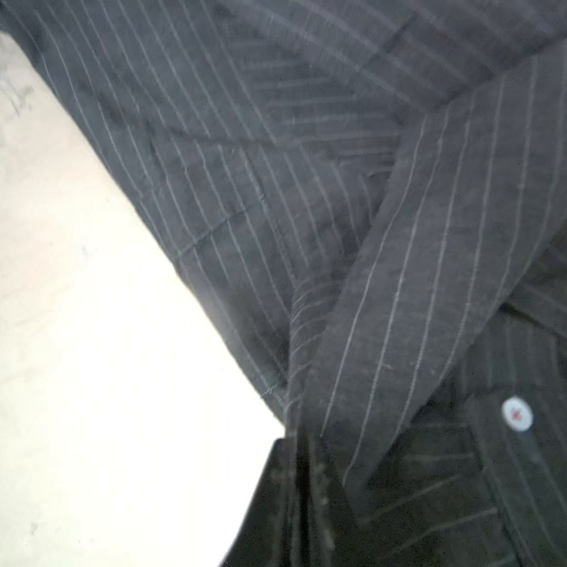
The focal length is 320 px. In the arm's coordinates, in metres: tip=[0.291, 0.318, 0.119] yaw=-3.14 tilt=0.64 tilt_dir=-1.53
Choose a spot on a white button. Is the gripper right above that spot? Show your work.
White button: at (517, 410)
Spot straight below the gripper: (295, 462)
Gap right in the image ≈ 0.118 m
Gap up in the image ≈ -0.002 m
Image right, in the arm's axes = (cos(yaw), sin(yaw)) = (cos(-3.14), sin(-3.14)) = (-1.000, -0.002)
Image up, in the arm's axes = (-sin(yaw), cos(yaw)) = (0.002, -1.000)
Move = gap right · image right + gap up · image up = 0.118 · (-1.000, -0.002) + (-0.002) · (0.002, -1.000) = (-0.118, 0.002) m
Goal = tip + move = (0.291, 0.318) + (-0.118, 0.002) = (0.173, 0.320) m
Distance to move = √((-0.118)² + 0.002²) = 0.118 m
Lined up (within 0.02 m)? 0.118 ≥ 0.02, so no
